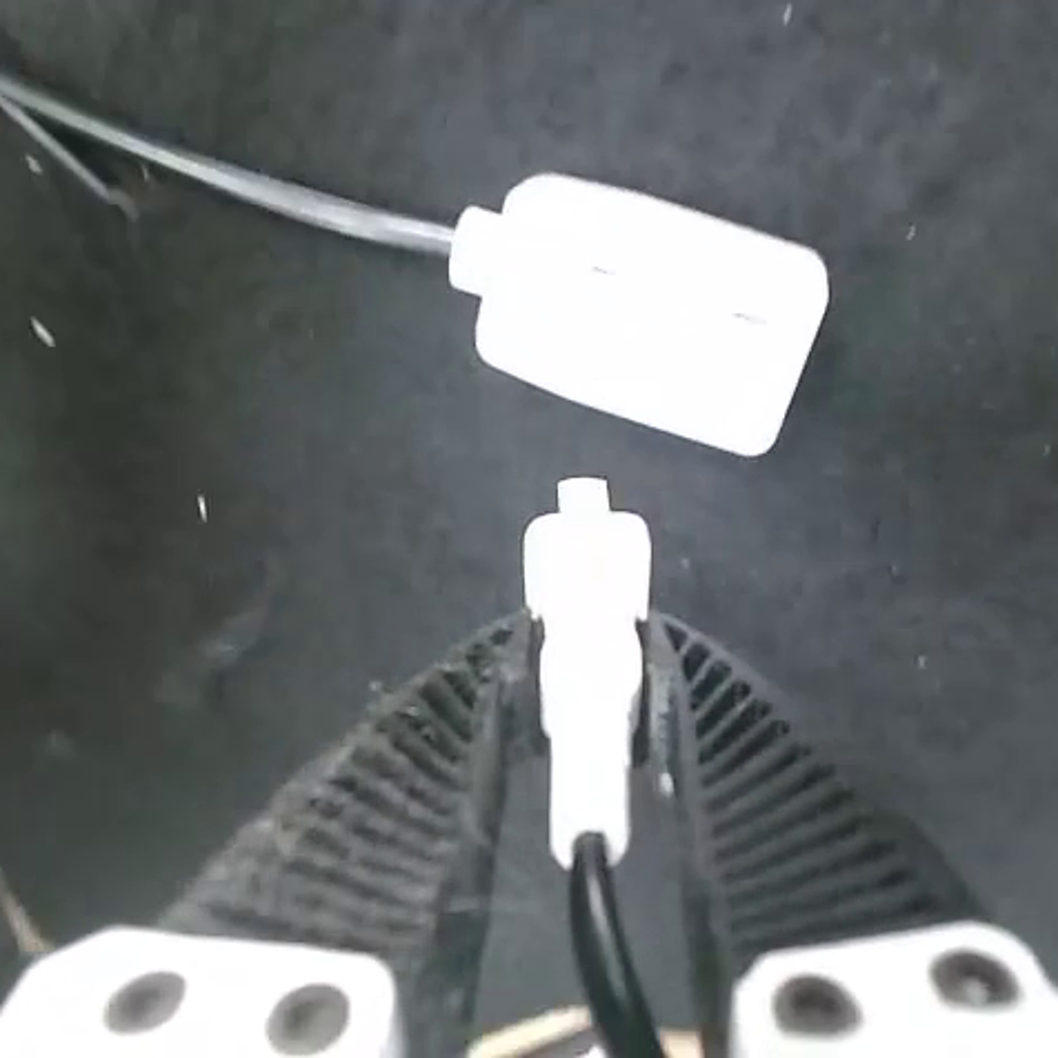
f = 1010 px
Q: Longest visible extent of the white plug at (663, 314) in centimeters? Just the number.
A: 5.7
Q: Hey, how wide's the white plug at (663, 314) in centimeters? Just the number.
A: 3.3
Q: In this picture, how far from the camera is the white plug at (663, 314) in centimeters? Just the number.
A: 15.2
